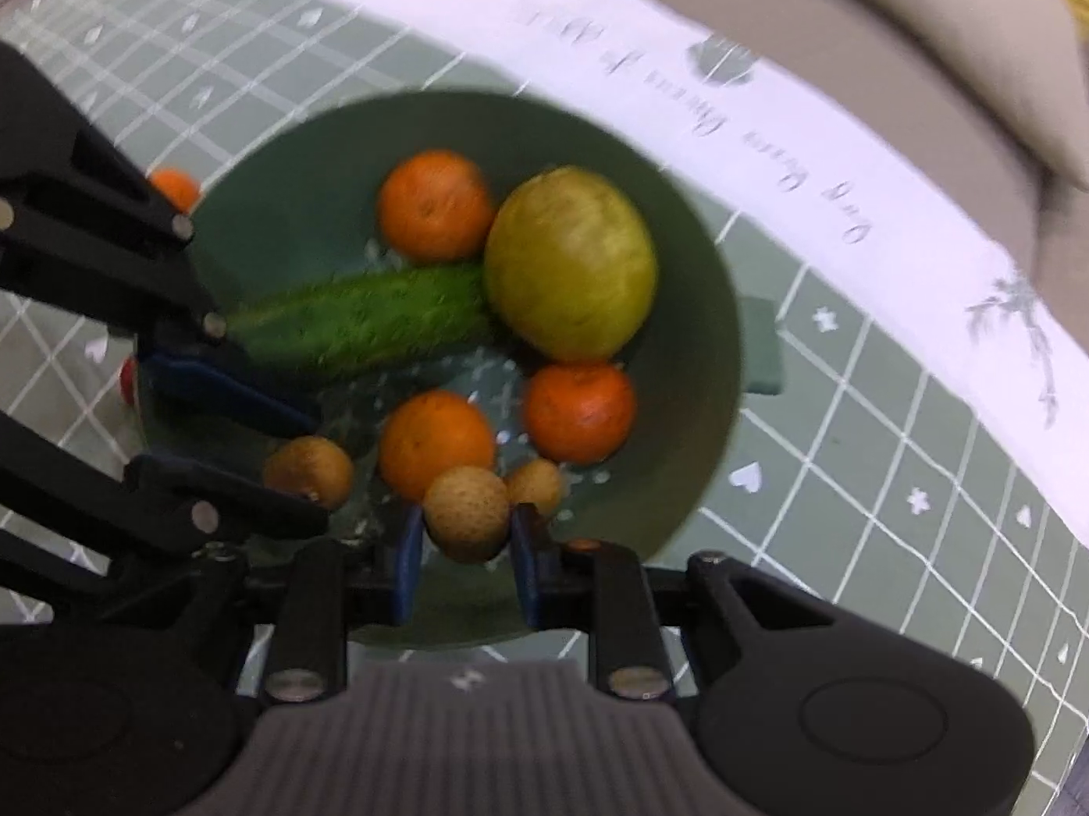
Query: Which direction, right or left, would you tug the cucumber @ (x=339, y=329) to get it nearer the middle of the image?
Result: right
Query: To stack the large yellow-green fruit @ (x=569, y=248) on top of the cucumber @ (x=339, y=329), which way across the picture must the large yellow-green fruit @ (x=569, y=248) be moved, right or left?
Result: left
